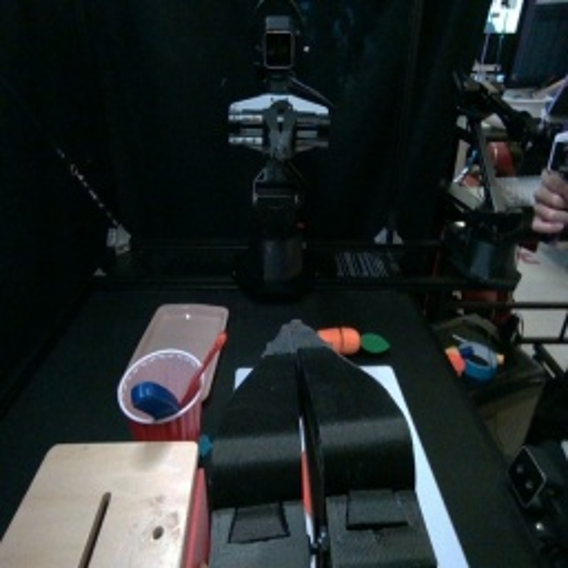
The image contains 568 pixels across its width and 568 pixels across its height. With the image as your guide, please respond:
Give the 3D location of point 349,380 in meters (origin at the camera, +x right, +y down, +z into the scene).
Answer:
(0.018, 0.019, 0.094)

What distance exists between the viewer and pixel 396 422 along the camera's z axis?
7.4cm

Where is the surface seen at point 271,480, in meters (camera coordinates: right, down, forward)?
(-0.002, 0.030, 0.070)

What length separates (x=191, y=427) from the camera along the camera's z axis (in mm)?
356

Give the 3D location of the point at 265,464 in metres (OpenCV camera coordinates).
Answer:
(-0.004, 0.028, 0.071)

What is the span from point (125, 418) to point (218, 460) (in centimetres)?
44.0

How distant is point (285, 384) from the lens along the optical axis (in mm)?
95

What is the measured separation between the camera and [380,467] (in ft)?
0.234

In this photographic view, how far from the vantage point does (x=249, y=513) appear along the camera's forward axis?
0.070 metres

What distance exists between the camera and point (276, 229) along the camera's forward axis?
0.607 metres

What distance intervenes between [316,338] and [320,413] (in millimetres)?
47

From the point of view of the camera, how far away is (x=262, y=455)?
0.071 meters

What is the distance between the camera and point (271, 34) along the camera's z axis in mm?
505

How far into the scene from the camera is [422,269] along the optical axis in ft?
2.565

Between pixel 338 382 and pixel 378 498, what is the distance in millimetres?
26

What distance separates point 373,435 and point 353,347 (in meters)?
0.467

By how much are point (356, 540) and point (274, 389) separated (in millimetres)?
35

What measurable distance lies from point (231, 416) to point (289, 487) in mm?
19
